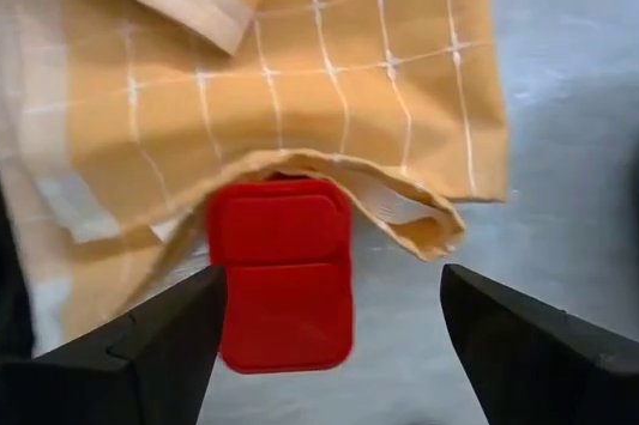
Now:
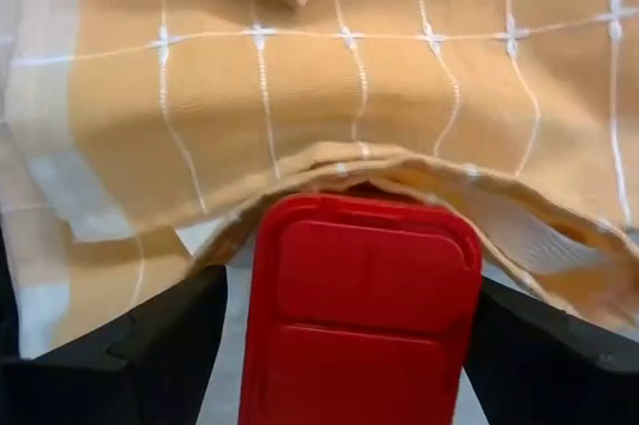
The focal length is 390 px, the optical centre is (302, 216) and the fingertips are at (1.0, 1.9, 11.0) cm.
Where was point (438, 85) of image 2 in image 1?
[333, 105]
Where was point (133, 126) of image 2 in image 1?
[115, 152]
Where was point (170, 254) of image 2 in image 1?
[148, 245]
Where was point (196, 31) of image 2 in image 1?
[155, 79]
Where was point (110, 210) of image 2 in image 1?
[101, 216]
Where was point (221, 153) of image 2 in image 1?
[182, 166]
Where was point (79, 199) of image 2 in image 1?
[77, 209]
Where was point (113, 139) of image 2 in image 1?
[101, 163]
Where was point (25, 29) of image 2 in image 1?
[30, 85]
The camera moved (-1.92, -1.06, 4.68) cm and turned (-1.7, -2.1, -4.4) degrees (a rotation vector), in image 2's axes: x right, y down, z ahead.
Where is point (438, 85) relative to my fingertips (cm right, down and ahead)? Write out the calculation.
Match in image 1: (333, 105)
Lens distortion: small
With the camera's turn undone = (333, 105) rotated by (1.7, 2.1, 4.4) degrees = (357, 95)
Shift in x = 357 − 438 = -81 px
Pixels from centre = 357 − 302 = 55 px
Depth = (focal length × move right − pixels from centre × move ahead) / shift = (390 × (-1.92) − 55 × 4.68) / (-81) = (-748.8 − 257.4) / (-81) = -1006.2 / (-81) = 12.4 cm
Right of the camera = (x − centre x) × depth / focal length = (438 − 302) × 12.4 / 390 = 4.3 cm
Down from the camera = (y − centre y) × depth / focal length = (85 − 216) × 12.4 / 390 = -4.2 cm
From the fingertips = (right, down, depth) − fingertips = (4.3, -4.2, 12.4) − (1.0, 1.9, 11.0) = (3.3, -6.1, 1.4) cm
Between the fingers? no
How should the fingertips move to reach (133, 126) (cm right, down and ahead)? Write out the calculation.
Match in image 1: (115, 152)
Lens distortion: small
With the camera's turn undone = (115, 152) rotated by (1.7, 2.1, 4.4) degrees = (137, 128)
Shift in x = 137 − 133 = 4 px, too small to triangulate
Estimated depth ≈ 12.3 cm
Right of the camera = (x − centre x) × depth / focal length = (133 − 302) × 12.3 / 390 = -5.3 cm
Down from the camera = (y − centre y) × depth / focal length = (126 − 216) × 12.3 / 390 = -2.8 cm
From the fingertips = (right, down, depth) − fingertips = (-5.3, -2.8, 12.3) − (1.0, 1.9, 11.0) = (-6.3, -4.7, 1.3) cm
Between the fingers? no
